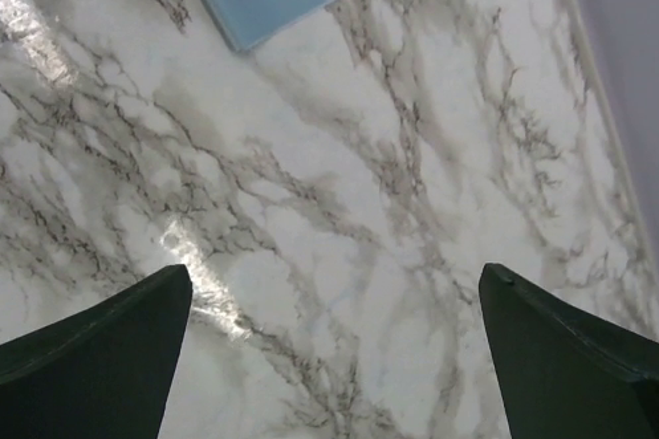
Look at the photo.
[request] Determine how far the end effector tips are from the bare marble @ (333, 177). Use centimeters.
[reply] 22.8 cm
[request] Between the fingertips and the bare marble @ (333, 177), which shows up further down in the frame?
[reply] the fingertips
